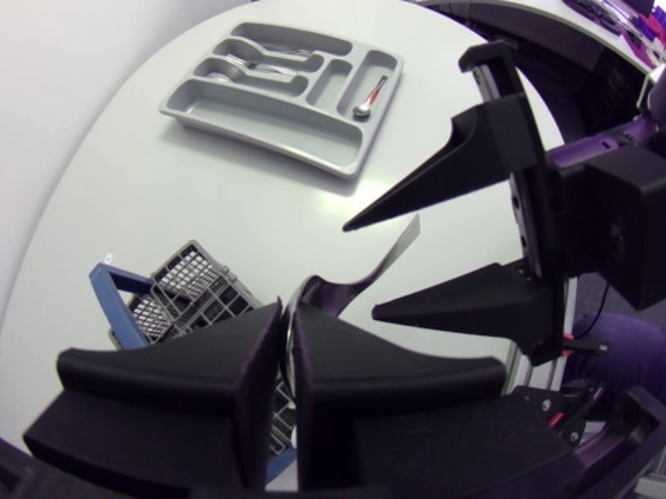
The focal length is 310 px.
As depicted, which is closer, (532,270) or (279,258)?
(532,270)

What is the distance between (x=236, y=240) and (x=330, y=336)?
37.8 centimetres

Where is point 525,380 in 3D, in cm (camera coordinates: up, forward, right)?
(-16.7, 32.0, 24.7)

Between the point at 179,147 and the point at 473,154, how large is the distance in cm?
51.1

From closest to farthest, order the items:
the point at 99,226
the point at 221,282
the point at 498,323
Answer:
1. the point at 498,323
2. the point at 221,282
3. the point at 99,226

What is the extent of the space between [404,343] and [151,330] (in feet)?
0.953

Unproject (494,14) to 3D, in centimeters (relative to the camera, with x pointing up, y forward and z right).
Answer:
(150.4, 145.0, 115.1)

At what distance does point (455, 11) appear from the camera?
5.059ft

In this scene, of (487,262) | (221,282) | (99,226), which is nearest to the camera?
(221,282)

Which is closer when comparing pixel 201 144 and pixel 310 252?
pixel 310 252

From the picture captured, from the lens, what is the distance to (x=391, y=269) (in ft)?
1.330

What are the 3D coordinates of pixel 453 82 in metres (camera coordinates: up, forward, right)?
(0.308, 0.507, 0.238)

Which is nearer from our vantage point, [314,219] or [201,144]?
[314,219]

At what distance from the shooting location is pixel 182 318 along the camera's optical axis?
27.0 cm

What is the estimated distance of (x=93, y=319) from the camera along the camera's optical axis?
0.389 metres

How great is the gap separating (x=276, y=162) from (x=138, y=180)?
254mm

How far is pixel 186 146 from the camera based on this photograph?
479 mm

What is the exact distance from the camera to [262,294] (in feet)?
1.313

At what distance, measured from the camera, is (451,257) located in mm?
407

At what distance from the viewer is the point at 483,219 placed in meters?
0.422

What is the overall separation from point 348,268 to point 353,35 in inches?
19.66

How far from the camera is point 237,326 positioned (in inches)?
3.04

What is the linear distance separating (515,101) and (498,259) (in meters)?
0.349
